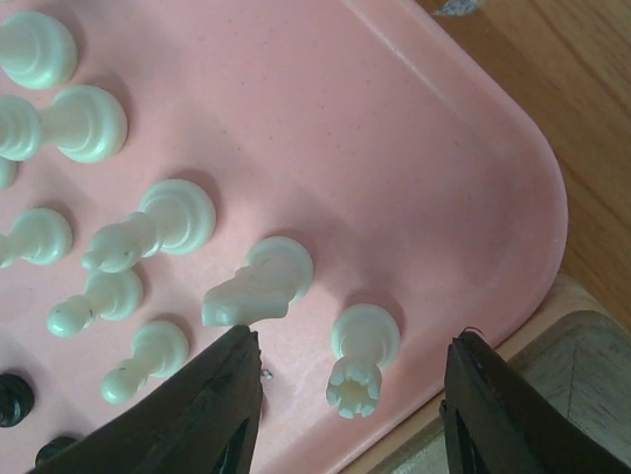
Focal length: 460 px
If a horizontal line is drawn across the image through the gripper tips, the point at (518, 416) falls below it.
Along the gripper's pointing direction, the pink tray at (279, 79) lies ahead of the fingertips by 4.0 centimeters.
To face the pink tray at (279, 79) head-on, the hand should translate 1.9 centimeters to the left and 4.8 centimeters up.
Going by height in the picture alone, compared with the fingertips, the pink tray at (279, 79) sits higher.
